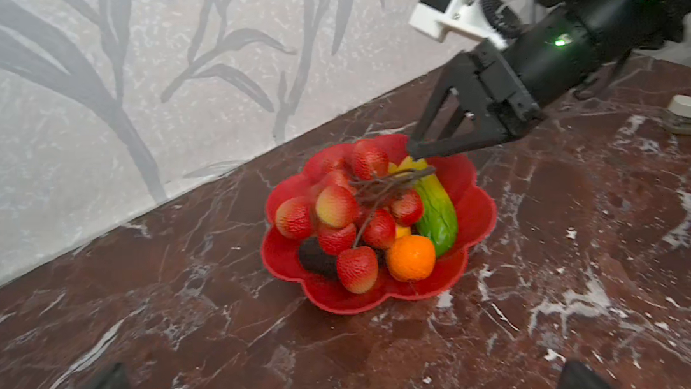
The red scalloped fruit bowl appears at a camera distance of 47.0 centimetres.
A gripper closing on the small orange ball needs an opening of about 4.9 centimetres.
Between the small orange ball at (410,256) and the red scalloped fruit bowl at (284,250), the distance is 14.1 centimetres.
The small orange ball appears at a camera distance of 41.3 centimetres.
